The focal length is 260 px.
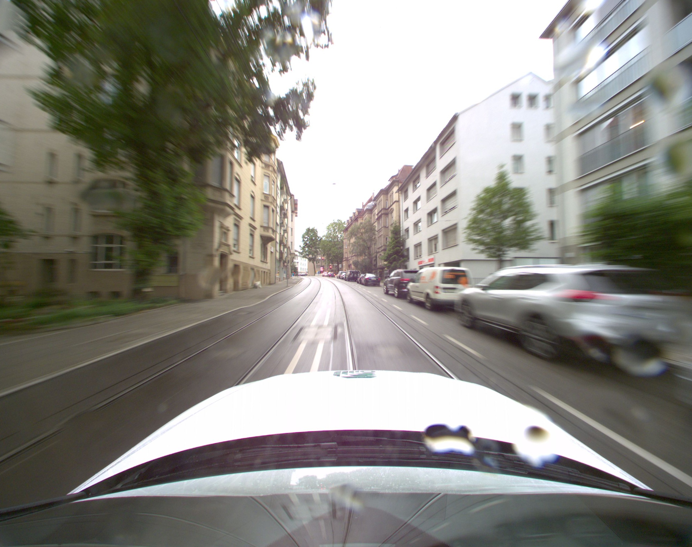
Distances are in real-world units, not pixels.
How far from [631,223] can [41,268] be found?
27981mm

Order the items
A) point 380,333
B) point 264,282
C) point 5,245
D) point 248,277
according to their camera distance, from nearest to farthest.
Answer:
point 380,333
point 5,245
point 248,277
point 264,282

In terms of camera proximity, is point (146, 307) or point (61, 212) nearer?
point (146, 307)

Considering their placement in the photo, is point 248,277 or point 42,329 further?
point 248,277

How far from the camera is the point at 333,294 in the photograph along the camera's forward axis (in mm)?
18567

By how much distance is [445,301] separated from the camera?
10.2 metres

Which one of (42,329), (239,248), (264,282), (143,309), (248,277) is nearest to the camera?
(42,329)

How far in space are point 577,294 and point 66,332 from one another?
12.4 meters

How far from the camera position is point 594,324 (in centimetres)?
398

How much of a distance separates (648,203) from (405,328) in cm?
734

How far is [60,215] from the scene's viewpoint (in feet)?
52.7

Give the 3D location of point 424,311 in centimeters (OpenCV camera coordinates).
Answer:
(295, 156, 1033)

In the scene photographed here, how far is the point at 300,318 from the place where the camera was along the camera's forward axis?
9428mm

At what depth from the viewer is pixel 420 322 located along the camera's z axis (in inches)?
321

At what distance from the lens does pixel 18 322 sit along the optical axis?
8.96m

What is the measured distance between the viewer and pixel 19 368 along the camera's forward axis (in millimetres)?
4400

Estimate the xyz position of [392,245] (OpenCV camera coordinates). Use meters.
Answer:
(6.04, -3.75, 37.22)

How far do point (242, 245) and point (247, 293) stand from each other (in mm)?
4240

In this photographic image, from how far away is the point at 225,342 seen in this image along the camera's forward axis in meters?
6.33

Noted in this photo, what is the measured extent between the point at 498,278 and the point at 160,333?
9.02 metres

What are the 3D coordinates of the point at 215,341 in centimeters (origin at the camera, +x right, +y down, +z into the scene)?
(-328, 167, 630)

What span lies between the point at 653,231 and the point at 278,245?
36234 millimetres
